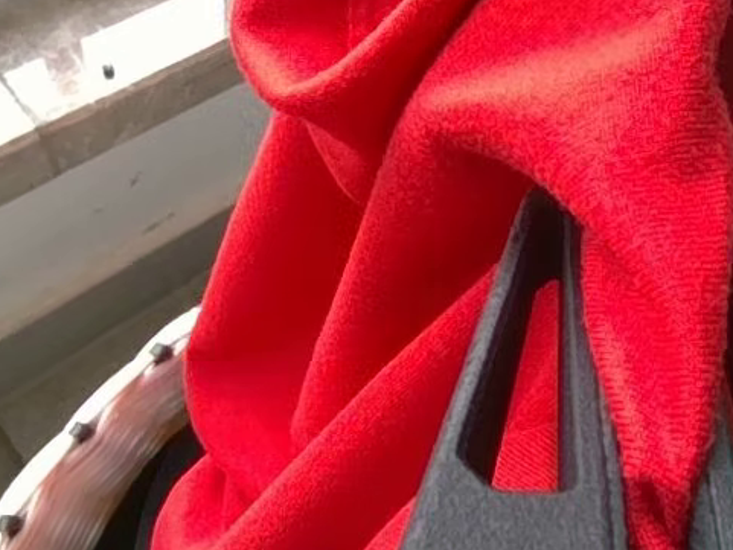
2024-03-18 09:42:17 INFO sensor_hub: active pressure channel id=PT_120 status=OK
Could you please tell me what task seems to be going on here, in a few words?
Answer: Gripping or moving red fabric
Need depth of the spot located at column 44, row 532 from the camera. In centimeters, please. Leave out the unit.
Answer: 39.7
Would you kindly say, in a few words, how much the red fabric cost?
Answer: The photo can't show its price
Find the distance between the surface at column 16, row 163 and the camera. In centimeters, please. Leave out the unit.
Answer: 52.9
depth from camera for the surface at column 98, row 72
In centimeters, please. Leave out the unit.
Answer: 54.2
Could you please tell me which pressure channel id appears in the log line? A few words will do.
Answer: The channel id is PT_120
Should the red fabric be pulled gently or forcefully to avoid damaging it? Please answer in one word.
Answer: Gently
